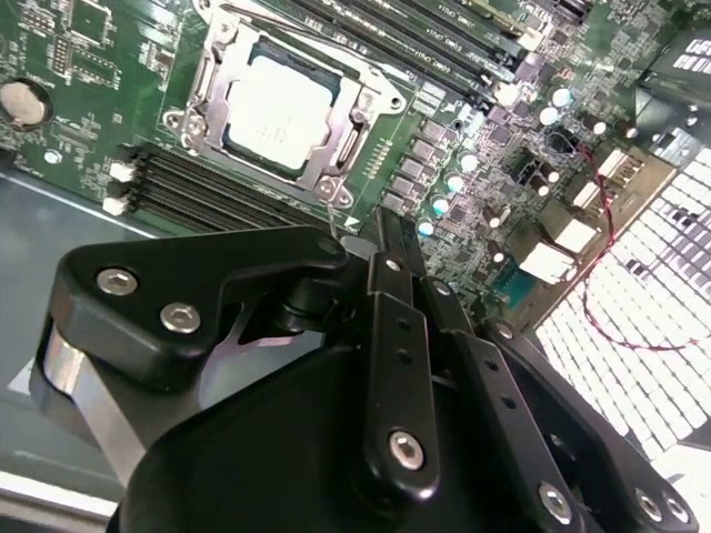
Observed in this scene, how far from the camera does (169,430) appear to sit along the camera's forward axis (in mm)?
61

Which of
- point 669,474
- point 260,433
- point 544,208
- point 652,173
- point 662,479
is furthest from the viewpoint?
point 544,208

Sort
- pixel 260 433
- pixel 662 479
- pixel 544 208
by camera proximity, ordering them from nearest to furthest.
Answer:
pixel 260 433 < pixel 662 479 < pixel 544 208

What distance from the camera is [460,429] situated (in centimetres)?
8.1

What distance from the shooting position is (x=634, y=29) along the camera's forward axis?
189mm

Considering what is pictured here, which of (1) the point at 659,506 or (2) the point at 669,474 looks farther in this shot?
(2) the point at 669,474

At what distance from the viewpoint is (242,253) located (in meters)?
0.09

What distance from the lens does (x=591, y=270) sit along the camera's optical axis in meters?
0.21

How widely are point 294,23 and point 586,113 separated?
14.1cm

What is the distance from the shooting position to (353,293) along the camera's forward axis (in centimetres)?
11.2

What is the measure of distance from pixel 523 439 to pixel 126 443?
0.06m

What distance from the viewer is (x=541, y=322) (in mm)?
229

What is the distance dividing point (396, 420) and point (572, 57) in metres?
0.20

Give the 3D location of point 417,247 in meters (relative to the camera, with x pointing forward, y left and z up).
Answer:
(0.145, -0.021, 0.006)

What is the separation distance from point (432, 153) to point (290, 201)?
0.257 ft

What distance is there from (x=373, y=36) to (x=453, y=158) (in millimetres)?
69

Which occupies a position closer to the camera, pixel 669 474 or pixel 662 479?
pixel 662 479

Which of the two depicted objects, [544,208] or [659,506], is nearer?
[659,506]

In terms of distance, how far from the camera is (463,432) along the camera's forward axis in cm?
8.1

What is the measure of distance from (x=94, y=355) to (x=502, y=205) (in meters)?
0.21

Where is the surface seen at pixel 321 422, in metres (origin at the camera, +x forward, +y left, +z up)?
(0.070, 0.005, -0.025)

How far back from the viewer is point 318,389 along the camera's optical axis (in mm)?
76

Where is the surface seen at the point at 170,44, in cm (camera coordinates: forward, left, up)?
(19.8, 8.3, 9.9)
